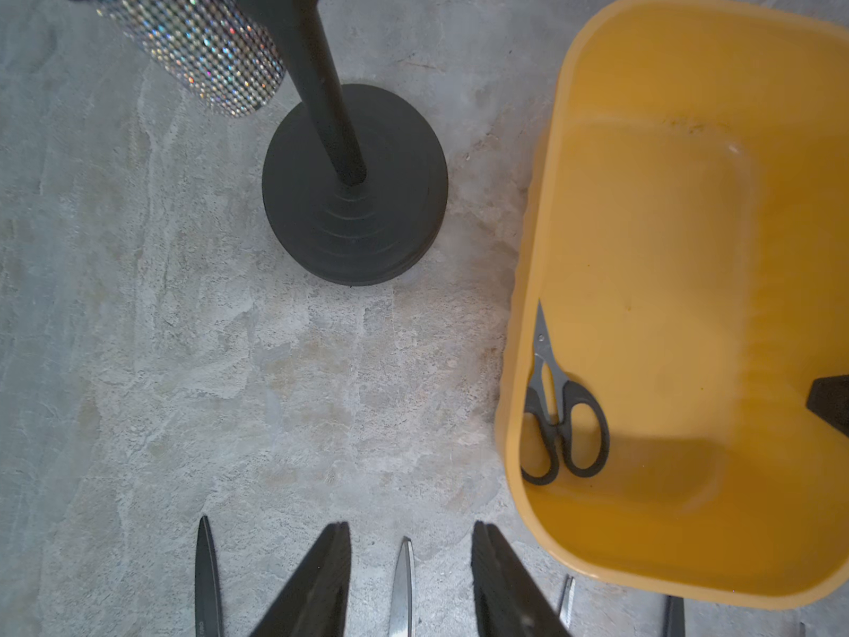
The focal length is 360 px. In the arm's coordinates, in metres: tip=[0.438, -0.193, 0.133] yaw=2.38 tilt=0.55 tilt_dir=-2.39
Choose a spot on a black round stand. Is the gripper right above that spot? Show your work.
Black round stand: at (362, 231)
Going straight down, the gripper lands at: (413, 434)
Error right in the image ≈ -0.028 m
Error up in the image ≈ 0.109 m
Image right, in the arm's axes = (cos(yaw), sin(yaw)) = (cos(2.38), sin(2.38)) = (-0.724, 0.690)
Image up, in the arm's axes = (-sin(yaw), cos(yaw)) = (-0.690, -0.724)
Move = error right · image right + error up · image up = -0.028 · (-0.724, 0.690) + 0.109 · (-0.690, -0.724) = (-0.055, -0.098) m
Goal = tip + move = (0.438, -0.193) + (-0.055, -0.098) = (0.383, -0.291) m
Length of the move = √((-0.055)² + (-0.098)²) = 0.112 m
Lined up (within 0.02 m)? 0.112 ≥ 0.02, so no
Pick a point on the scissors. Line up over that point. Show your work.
Scissors: at (571, 392)
Going straight down, the gripper lands at: (413, 434)
Error right in the image ≈ 0.093 m
Error up in the image ≈ 0.023 m
Image right, in the arm's axes = (cos(yaw), sin(yaw)) = (cos(2.38), sin(2.38)) = (-0.724, 0.690)
Image up, in the arm's axes = (-sin(yaw), cos(yaw)) = (-0.690, -0.724)
Move = error right · image right + error up · image up = 0.093 · (-0.724, 0.690) + 0.023 · (-0.690, -0.724) = (-0.083, 0.048) m
Goal = tip + move = (0.438, -0.193) + (-0.083, 0.048) = (0.355, -0.145) m
Length of the move = √((-0.083)² + 0.048²) = 0.096 m
Lined up already (within 0.02 m)? 0.096 ≥ 0.02, so no
